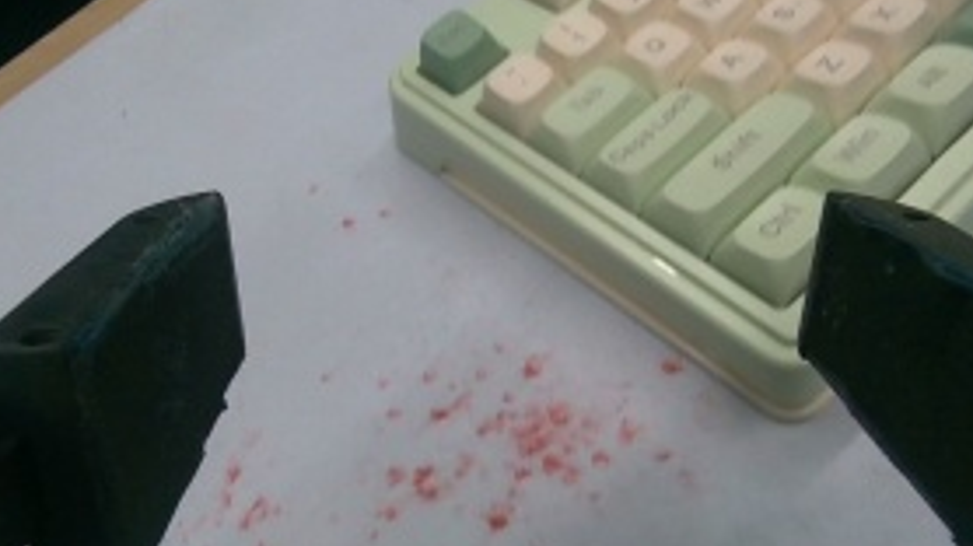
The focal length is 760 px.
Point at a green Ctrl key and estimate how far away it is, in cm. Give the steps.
Pixel: (463, 50)
Endpoints: (429, 79), (481, 27)
Size in the image = √((481 − 429)² + (79 − 27)²) = 74 px
Physical size ≈ 1.9 cm
Distance = focal length × physical size ÷ size in the image = 760 × 1.9 ÷ 74 = 19.5 cm
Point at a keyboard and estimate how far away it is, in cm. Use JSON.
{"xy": [778, 33], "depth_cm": 17.3}
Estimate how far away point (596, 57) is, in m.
0.187
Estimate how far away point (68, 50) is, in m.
0.404
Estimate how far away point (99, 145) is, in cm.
30.3
